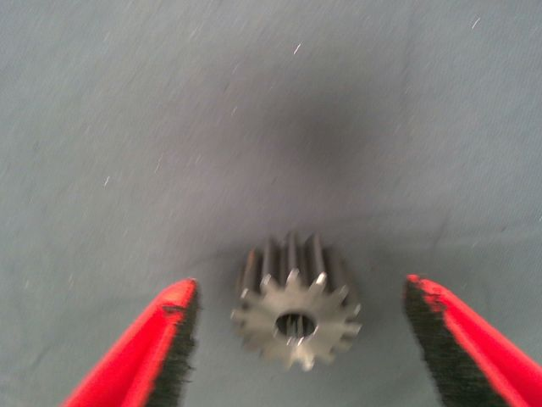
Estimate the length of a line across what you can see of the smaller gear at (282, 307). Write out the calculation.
Physical size ≈ 3.7 cm
Endpoints: (238, 328), (349, 278)
Apparent size = √((349 - 238)² + (328 - 278)²) = 122 px
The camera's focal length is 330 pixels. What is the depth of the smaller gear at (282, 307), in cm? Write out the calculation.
Depth = focal length × physical size / apparent size = 330 × 3.7 / 122 = 10.0 cm
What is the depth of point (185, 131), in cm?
12.0
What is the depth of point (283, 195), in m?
0.130
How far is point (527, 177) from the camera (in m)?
0.124
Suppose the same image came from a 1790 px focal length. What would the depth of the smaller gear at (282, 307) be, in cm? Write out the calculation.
Depth = focal length × physical size / apparent size = 1790 × 3.7 / 122 = 54.3 cm
